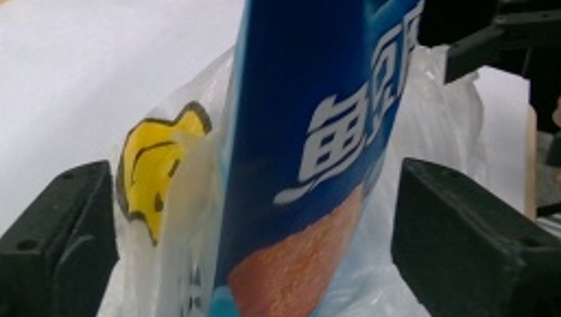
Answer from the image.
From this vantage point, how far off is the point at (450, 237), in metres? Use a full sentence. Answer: Looking through the camera, the point at (450, 237) is about 0.084 m away.
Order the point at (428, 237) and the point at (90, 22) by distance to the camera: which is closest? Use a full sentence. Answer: When the point at (428, 237) and the point at (90, 22) are compared by distance to the camera, the closer is the point at (428, 237).
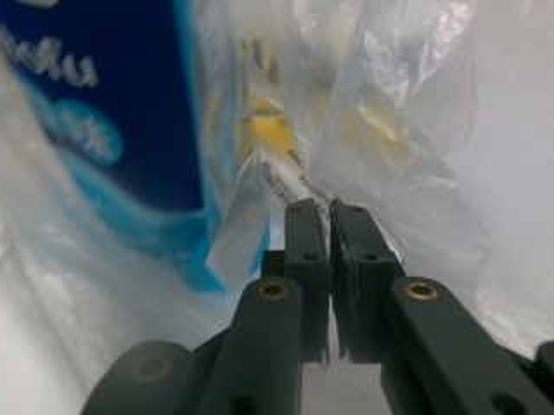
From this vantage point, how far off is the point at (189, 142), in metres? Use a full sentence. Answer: Looking through the camera, the point at (189, 142) is about 0.071 m away.
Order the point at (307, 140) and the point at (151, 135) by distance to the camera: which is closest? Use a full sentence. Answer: When the point at (307, 140) and the point at (151, 135) are compared by distance to the camera, the closer is the point at (151, 135).
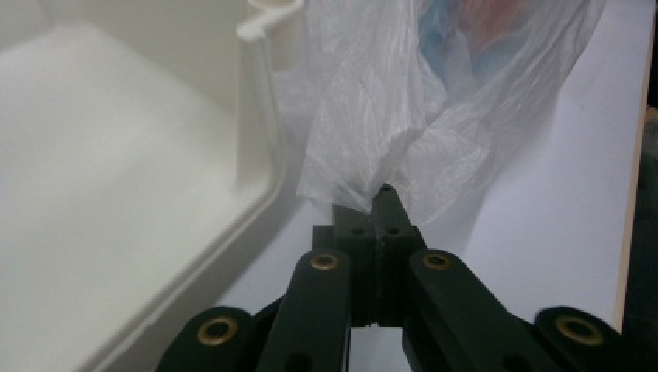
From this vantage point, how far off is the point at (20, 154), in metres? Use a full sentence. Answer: Looking through the camera, the point at (20, 154) is about 0.160 m away.
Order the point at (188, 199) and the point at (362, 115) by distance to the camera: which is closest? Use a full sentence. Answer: When the point at (188, 199) and the point at (362, 115) are compared by distance to the camera, the closer is the point at (362, 115).
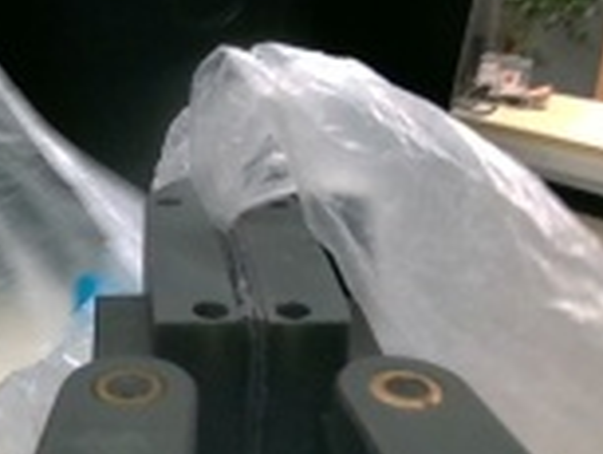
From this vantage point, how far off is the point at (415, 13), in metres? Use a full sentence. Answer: Looking through the camera, the point at (415, 13) is about 1.567 m away.
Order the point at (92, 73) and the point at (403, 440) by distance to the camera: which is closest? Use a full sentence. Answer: When the point at (92, 73) and the point at (403, 440) are compared by distance to the camera, the closer is the point at (403, 440).
